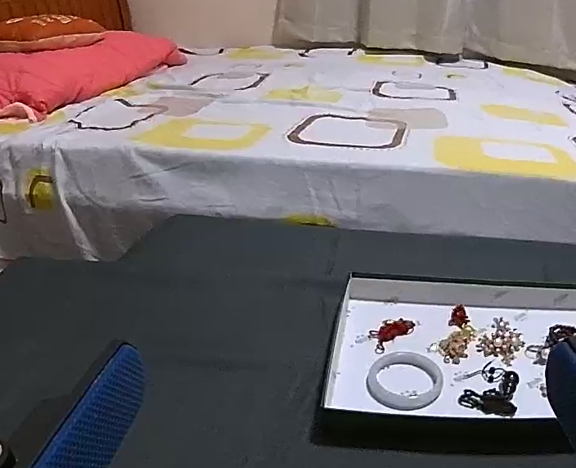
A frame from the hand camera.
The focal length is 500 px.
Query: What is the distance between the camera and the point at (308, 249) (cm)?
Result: 70.8cm
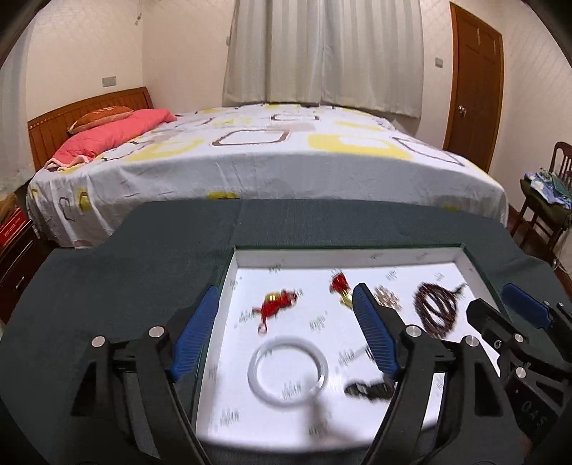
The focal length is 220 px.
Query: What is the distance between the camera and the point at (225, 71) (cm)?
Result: 143.7cm
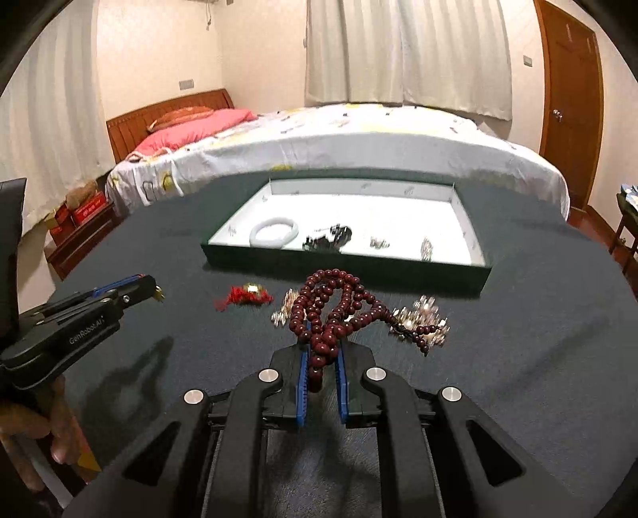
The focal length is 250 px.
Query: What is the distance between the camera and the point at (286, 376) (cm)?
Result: 7.8cm
